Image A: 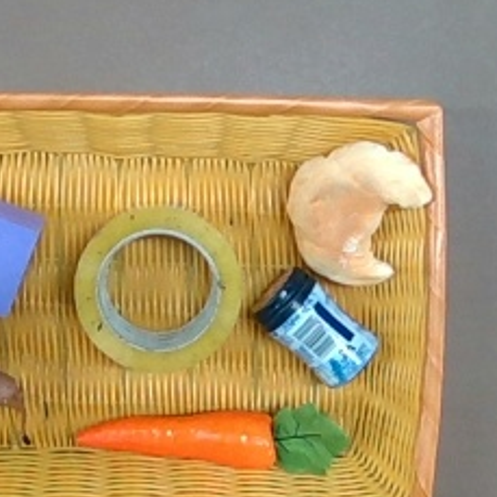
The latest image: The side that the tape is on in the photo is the left.
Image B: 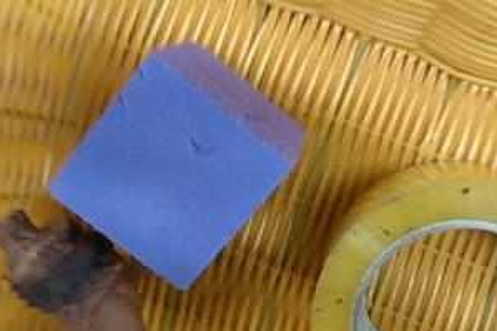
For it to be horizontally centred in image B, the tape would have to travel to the left.
